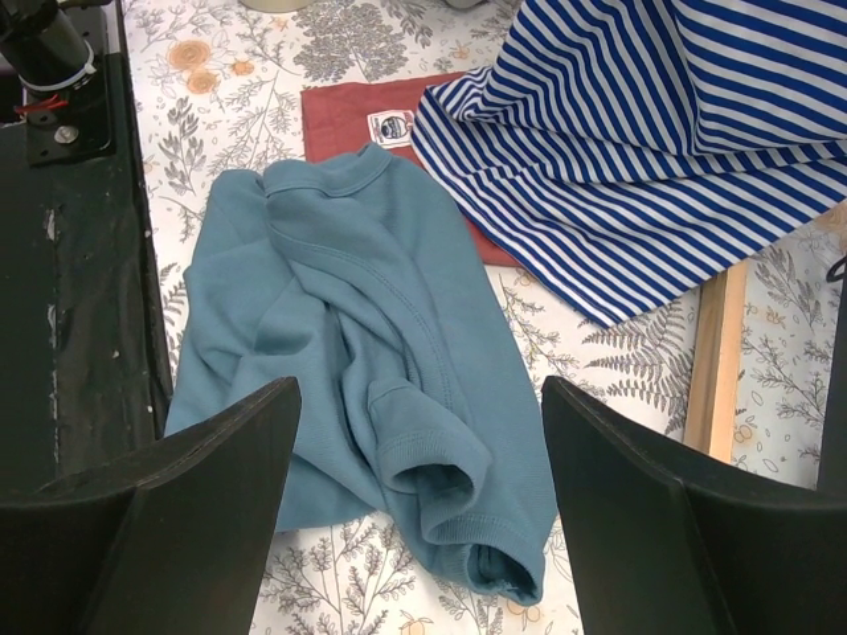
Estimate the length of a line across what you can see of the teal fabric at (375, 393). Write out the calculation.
True size ≈ 24.3 cm
Edge pixels: (335, 523), (439, 187)
Apparent size = √((439 - 335)² + (523 - 187)²) = 352 px
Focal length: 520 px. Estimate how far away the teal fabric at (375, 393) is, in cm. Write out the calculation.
Depth = focal length × true size / apparent size = 520 × 24.3 / 352 = 35.9 cm
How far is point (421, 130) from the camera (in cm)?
42.5
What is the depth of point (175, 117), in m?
0.455
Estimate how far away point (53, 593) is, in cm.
5.6
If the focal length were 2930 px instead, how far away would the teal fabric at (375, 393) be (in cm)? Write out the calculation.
Depth = focal length × true size / apparent size = 2930 × 24.3 / 352 = 202.3 cm
